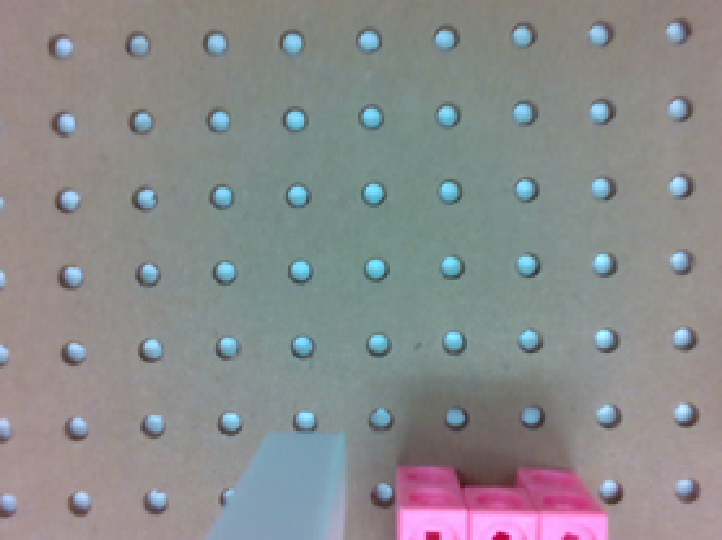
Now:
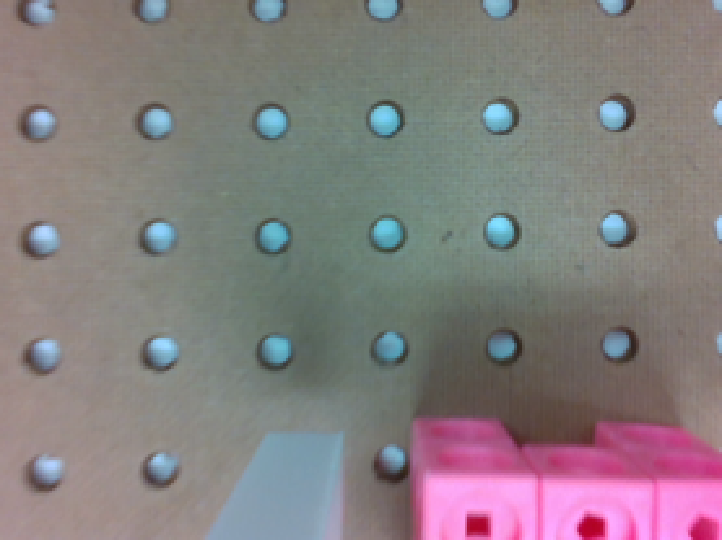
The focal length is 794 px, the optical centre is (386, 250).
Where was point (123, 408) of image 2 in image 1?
[206, 460]
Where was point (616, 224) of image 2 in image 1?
[530, 336]
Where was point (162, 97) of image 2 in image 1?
[231, 256]
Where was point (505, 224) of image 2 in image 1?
[456, 336]
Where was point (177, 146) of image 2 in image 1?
[241, 288]
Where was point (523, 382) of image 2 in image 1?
[469, 442]
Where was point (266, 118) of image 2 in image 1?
[299, 267]
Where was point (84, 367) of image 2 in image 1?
[181, 433]
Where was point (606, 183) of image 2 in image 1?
[523, 310]
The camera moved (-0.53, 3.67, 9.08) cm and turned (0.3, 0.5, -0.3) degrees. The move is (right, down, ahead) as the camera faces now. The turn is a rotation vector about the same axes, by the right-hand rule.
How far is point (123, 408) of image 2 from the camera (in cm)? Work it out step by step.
Match in image 1: (206, 460)
Lens distortion: small
Without the rotation = (206, 460) rotated by (-0.3, -0.5, 0.3) degrees = (197, 464)
Disparity in x = 197 - 123 = 74 px
Pixels from centre = 197 - 386 = -189 px
Depth = (focal length · move right - pixels from centre · move ahead) / disparity = (794 · (-0.53) - (-189) · 9.08) / 74 = (-420.82 - (-1716.12)) / 74 = 1295.3 / 74 = 17.5 cm
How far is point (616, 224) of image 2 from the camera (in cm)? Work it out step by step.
Match in image 1: (530, 336)
Lens distortion: small
Without the rotation = (530, 336) rotated by (-0.3, -0.5, 0.3) degrees = (522, 341)
Disparity in y = 341 - 224 = 117 px
Pixels from centre = 341 - 250 = 91 px
Depth = (focal length · move down - pixels from centre · move ahead) / disparity = (794 · 3.67 - 91 · 9.08) / 117 = (2913.98 - 826.28) / 117 = 2087.7 / 117 = 17.8 cm
